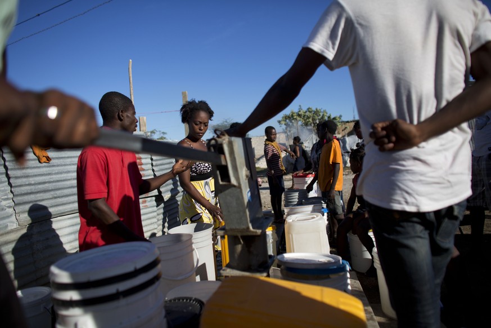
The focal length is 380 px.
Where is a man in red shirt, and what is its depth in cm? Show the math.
Location: (113, 182)
Opposite edges: (107, 243), (122, 94)
Size in the image = √((122 - 107)² + (243 - 94)²) = 150 px
True size ≈ 74.8 cm
Distance from the camera = focal length · true size / size in the image = 380 · 74.8 / 150 = 189.5 cm
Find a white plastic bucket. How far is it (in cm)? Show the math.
Location: (315, 270)
Opposite edges: (278, 262), (348, 276)
Size in the image = √((348 - 278)² + (276 - 262)²) = 71 px
True size ≈ 31.4 cm
Distance from the camera = focal length · true size / size in the image = 380 · 31.4 / 71 = 168.1 cm
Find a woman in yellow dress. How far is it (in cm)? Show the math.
Location: (200, 171)
Opposite edges: (194, 100), (200, 221)
Size in the image = √((200 - 194)² + (221 - 100)²) = 121 px
True size ≈ 96.7 cm
Distance from the camera = focal length · true size / size in the image = 380 · 96.7 / 121 = 303.7 cm
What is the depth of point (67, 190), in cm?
315.7
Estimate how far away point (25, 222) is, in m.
2.770
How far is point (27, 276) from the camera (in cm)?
273.6
